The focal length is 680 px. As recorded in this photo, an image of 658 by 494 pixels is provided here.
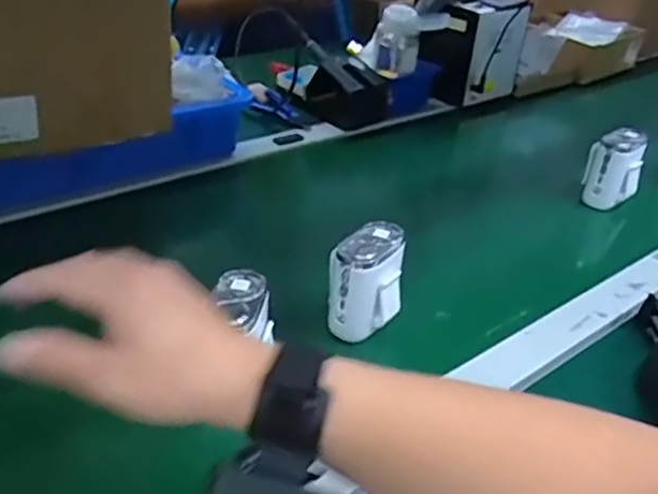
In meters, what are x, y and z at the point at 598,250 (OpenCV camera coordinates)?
(0.345, 0.005, 0.872)

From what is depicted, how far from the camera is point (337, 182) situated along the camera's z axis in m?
0.92

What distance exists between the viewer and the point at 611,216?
0.84 m

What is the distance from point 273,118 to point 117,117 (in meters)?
0.31

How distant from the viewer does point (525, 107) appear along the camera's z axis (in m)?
1.13

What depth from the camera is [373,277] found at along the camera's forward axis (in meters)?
0.53

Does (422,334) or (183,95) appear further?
(183,95)

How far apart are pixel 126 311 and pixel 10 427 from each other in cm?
15.2

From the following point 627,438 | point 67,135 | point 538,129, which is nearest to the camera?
point 627,438

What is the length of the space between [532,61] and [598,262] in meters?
0.42

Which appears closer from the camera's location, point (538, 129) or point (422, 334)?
point (422, 334)

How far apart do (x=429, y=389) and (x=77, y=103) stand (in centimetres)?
46.4

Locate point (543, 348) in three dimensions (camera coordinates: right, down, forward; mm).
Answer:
(185, 87, 586)

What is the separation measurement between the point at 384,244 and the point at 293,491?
25.3 cm

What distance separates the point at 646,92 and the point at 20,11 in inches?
46.12

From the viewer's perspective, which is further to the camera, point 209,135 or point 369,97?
point 369,97

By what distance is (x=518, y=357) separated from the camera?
1.888ft

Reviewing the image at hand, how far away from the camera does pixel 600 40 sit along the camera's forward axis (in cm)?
120.1

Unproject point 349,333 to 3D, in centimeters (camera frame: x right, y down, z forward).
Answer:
(1.7, 7.1, 56.0)

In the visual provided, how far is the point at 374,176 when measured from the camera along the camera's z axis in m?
0.94

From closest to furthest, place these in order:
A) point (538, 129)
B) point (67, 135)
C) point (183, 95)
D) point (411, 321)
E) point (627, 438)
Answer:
point (627, 438)
point (411, 321)
point (67, 135)
point (183, 95)
point (538, 129)

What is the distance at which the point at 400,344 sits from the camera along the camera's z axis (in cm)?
57.4

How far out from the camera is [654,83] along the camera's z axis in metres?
1.35
